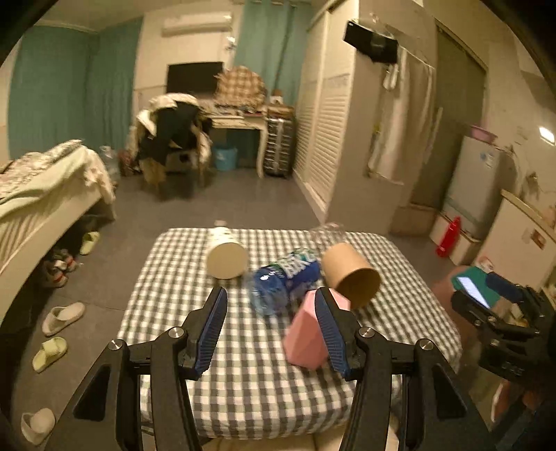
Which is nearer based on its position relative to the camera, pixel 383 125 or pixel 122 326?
pixel 122 326

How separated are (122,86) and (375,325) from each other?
141.28 inches

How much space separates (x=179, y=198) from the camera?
5.799 feet

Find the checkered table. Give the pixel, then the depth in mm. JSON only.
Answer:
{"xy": [250, 399], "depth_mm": 190}

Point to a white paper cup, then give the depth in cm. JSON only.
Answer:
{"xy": [228, 258], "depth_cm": 33.6}

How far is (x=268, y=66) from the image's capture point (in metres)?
1.997

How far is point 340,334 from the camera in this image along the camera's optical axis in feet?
0.252

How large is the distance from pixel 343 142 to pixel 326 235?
101.1 centimetres

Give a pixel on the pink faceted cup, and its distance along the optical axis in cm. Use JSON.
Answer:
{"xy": [308, 338], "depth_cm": 20.7}

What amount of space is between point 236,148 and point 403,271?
2.514 m

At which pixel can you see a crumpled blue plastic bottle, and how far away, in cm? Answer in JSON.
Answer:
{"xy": [283, 281], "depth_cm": 27.8}

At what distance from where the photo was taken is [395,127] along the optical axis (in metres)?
1.064

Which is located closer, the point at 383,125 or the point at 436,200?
the point at 383,125

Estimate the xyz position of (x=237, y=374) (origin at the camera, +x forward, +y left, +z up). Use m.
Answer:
(0.216, 0.039, -0.164)

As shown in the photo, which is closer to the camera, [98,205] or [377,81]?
[377,81]

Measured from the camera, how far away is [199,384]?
0.197m

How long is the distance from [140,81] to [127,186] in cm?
155.1

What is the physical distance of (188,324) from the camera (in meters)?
0.082

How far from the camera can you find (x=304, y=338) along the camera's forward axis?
8.27 inches

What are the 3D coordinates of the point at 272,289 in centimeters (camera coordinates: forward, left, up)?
(27.5, -0.3, -6.8)

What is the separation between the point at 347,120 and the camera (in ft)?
3.597
